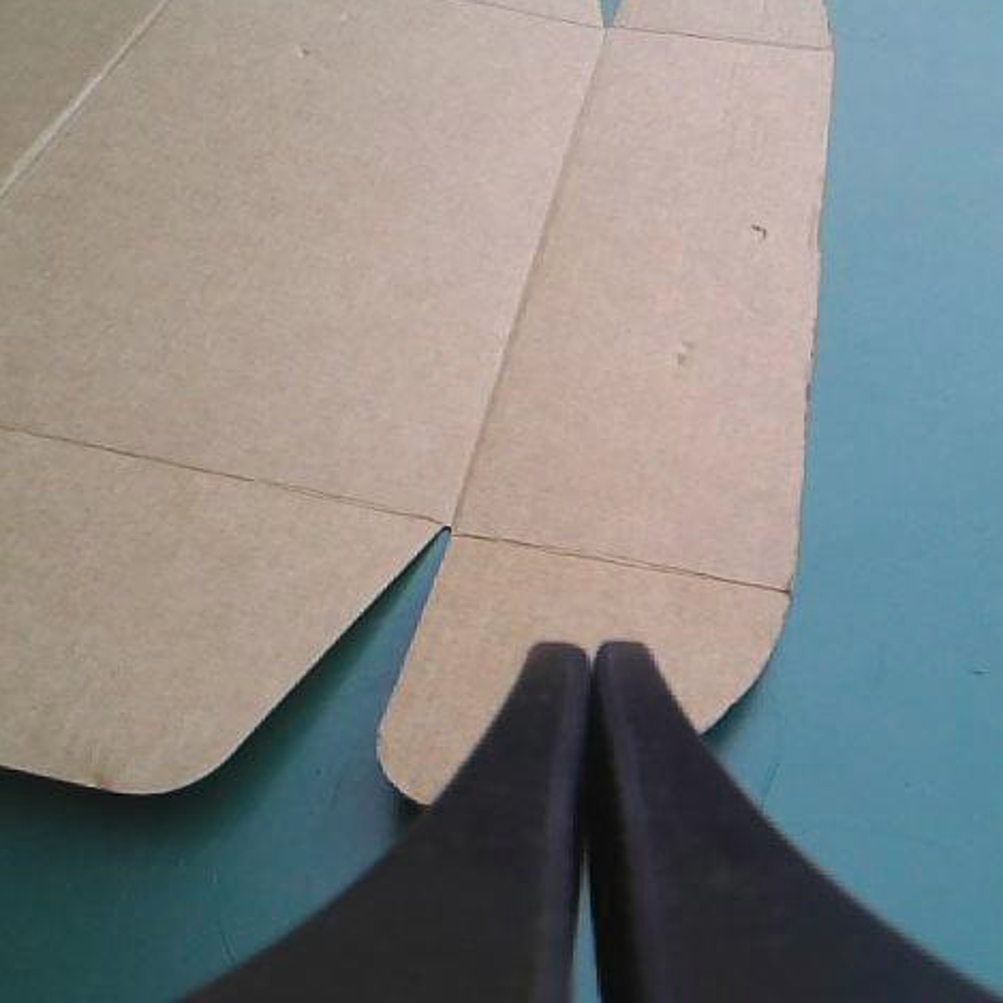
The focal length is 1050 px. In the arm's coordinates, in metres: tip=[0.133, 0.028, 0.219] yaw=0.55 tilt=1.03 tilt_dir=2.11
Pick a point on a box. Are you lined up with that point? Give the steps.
Box: at (326, 257)
Going straight down, the gripper lands at: (560, 985)
Gap right in the image: about -0.086 m
Gap up in the image: about 0.221 m
Image right, in the arm's axes = (cos(yaw), sin(yaw)) = (cos(0.55), sin(0.55)) = (0.853, 0.523)
Image up, in the arm's axes = (-sin(yaw), cos(yaw)) = (-0.523, 0.853)
Move = gap right * image right + gap up * image up = -0.086 * (0.853, 0.523) + 0.221 * (-0.523, 0.853) = (-0.189, 0.144) m
Target = tip + move = (0.133, 0.028) + (-0.189, 0.144) = (-0.056, 0.172) m
Distance to move = sqrt((-0.189)^2 + 0.144^2) = 0.238 m
Lined up (within 0.02 m)? 0.238 >= 0.02, so no
